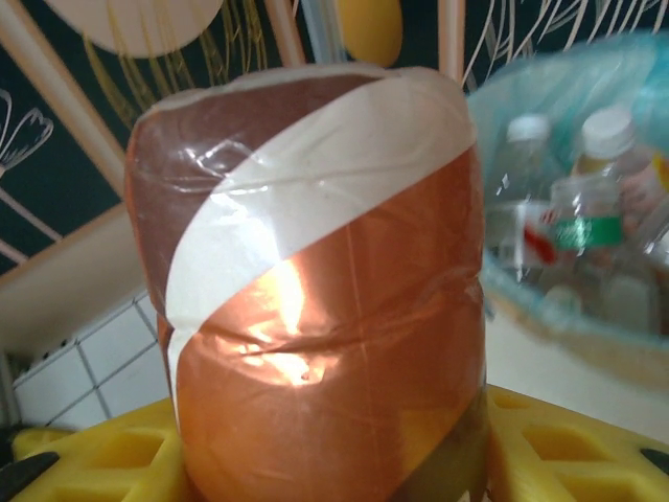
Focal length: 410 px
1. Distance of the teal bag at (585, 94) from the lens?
The teal bag at (585, 94) lies at roughly 0.326 m from the camera.
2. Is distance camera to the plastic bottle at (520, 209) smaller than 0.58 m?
yes
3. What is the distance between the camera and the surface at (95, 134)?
From where the picture was taken, the surface at (95, 134) is about 0.584 m away.
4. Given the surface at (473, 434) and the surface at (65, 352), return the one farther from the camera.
As for the surface at (473, 434) and the surface at (65, 352), the farther away is the surface at (65, 352).
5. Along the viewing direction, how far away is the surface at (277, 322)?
The z-distance from the camera to the surface at (277, 322) is 0.057 m.
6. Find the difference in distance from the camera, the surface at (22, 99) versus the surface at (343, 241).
The range offset of the surface at (22, 99) beyond the surface at (343, 241) is 0.456 m.
